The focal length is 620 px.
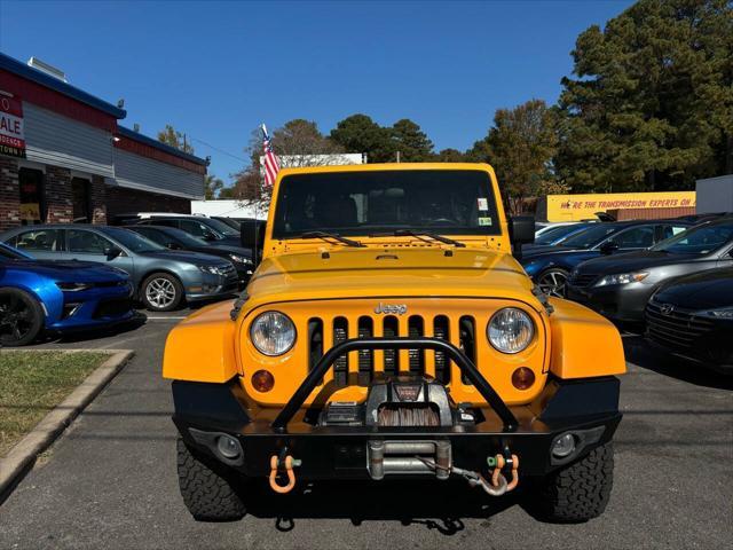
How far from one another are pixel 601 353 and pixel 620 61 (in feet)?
135

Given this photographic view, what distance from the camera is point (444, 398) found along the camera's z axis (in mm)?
2545

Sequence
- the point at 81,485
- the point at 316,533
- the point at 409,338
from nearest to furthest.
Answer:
1. the point at 409,338
2. the point at 316,533
3. the point at 81,485

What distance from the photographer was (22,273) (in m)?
7.14

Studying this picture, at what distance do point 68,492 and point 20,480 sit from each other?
0.37m

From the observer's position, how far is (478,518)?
3.18m

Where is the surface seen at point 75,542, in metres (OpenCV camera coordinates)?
(-1.40, 1.28, 2.99)

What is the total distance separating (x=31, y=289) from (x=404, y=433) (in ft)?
20.0

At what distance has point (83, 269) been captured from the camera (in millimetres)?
7629

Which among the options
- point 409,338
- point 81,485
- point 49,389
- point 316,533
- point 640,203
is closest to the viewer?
point 409,338

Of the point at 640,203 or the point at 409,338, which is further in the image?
the point at 640,203

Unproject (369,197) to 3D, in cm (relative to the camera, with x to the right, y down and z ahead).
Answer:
(2, -52, 420)

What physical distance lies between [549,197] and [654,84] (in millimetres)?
12005

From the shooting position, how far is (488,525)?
3.11 meters

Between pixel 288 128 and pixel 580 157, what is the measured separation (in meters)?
19.0

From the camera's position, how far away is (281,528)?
3092 millimetres

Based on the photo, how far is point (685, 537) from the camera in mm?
2930

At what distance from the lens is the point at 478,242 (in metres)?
4.06

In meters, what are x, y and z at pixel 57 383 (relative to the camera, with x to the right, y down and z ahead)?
(-2.64, 0.93, 5.32)

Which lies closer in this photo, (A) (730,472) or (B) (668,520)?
(B) (668,520)

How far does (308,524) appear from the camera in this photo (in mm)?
3139

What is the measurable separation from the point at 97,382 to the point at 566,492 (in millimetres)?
4116

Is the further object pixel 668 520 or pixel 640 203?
pixel 640 203
